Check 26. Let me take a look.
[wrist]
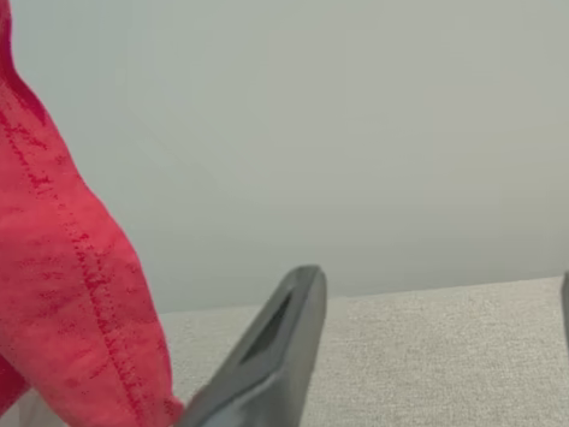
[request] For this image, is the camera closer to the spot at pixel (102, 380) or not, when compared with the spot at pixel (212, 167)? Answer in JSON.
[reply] {"value": true}
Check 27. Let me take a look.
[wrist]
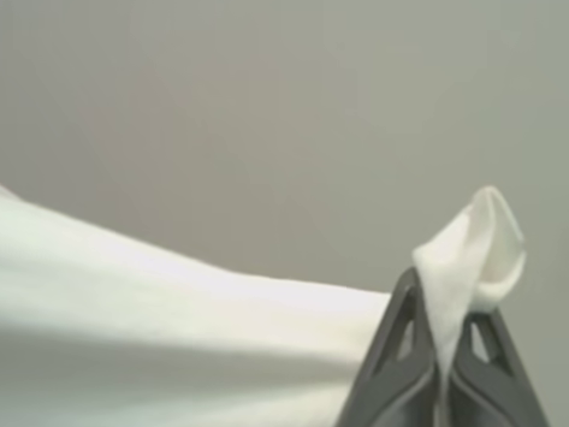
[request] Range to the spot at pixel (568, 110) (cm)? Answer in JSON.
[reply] {"value_cm": 24.3}
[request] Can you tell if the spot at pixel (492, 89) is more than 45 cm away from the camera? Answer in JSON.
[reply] {"value": false}
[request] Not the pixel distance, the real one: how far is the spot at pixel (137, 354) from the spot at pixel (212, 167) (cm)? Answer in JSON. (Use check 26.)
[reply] {"value_cm": 43.9}
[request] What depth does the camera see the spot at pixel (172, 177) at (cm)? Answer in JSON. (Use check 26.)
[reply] {"value_cm": 66.7}
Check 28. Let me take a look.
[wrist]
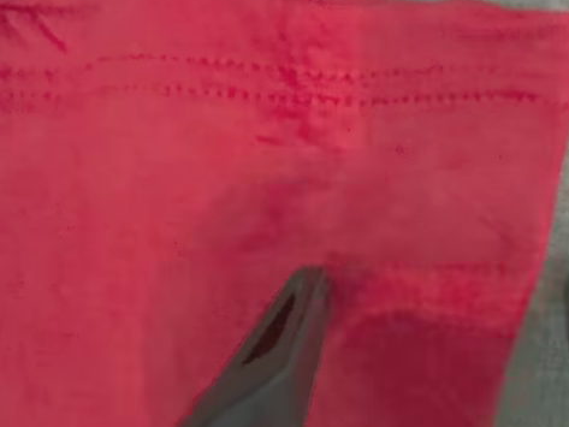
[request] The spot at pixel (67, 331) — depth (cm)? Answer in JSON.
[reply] {"value_cm": 12.9}
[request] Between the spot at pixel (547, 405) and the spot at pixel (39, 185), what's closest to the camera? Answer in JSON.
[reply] {"value": "spot at pixel (547, 405)"}
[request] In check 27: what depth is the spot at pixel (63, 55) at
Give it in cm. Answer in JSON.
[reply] {"value_cm": 32.1}
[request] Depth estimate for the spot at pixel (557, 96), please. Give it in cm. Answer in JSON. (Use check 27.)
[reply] {"value_cm": 24.5}
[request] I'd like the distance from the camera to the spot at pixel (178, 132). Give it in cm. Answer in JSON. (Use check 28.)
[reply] {"value_cm": 12.4}
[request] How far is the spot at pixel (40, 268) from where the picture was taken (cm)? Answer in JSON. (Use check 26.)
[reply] {"value_cm": 21.3}
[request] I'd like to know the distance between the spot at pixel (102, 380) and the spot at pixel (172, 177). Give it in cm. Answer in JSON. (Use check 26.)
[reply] {"value_cm": 45.9}
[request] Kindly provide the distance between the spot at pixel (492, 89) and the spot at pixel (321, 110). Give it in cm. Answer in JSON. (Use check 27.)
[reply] {"value_cm": 8.4}
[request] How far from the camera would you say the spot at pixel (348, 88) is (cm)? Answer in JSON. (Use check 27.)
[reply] {"value_cm": 28.5}
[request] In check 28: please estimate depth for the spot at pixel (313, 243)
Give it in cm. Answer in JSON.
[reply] {"value_cm": 11.3}
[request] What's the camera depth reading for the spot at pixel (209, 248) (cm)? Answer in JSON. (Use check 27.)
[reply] {"value_cm": 32.3}
